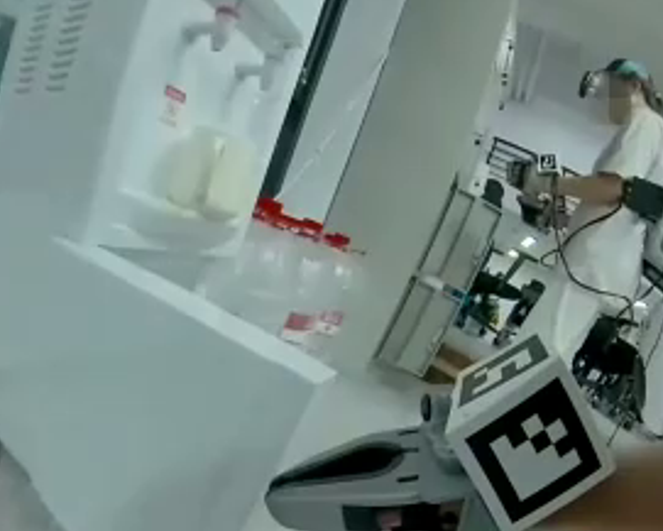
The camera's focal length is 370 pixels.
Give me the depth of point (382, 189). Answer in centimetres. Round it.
It's about 163 cm away.
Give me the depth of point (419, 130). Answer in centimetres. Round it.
It's about 160 cm away.
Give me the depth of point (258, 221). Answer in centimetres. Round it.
It's about 87 cm away.
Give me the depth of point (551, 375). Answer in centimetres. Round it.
It's about 16 cm away.
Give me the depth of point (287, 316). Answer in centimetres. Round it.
It's about 107 cm away.
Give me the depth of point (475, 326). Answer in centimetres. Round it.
It's about 343 cm away.
